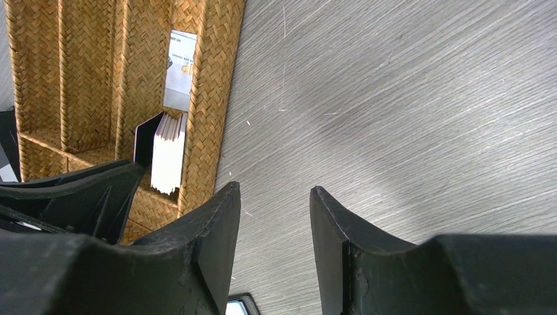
The woven tray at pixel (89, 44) sits on which side of the fingers, left or right?
A. left
B. right
Answer:
A.
How much reach is still needed along the approach axis to get level with the woven tray?
A. 21.5 cm
B. 46.6 cm
Answer:
A.
